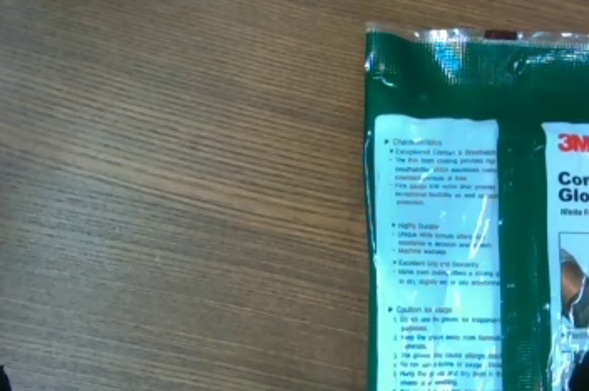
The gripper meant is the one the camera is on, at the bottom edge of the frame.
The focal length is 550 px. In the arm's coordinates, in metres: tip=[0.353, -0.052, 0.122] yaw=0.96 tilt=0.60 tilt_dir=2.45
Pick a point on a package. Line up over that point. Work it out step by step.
Package: pixel (517, 149)
Going straight down, the gripper lands at: (275, 320)
Offset right in the picture: about 0.101 m
Offset up in the picture: about 0.072 m
Picture right, in the arm's axes = (cos(yaw), sin(yaw)) = (cos(0.96), sin(0.96)) = (0.574, 0.819)
Picture up, in the arm's axes = (-sin(yaw), cos(yaw)) = (-0.819, 0.574)
Move = offset right * picture right + offset up * picture up = 0.101 * (0.574, 0.819) + 0.072 * (-0.819, 0.574) = (-0.001, 0.124) m
Target = tip + move = (0.353, -0.052) + (-0.001, 0.124) = (0.352, 0.072) m
Length of the move = sqrt((-0.001)^2 + 0.124^2) = 0.124 m
Lined up before moving (within 0.02 m)? 0.124 >= 0.02, so no
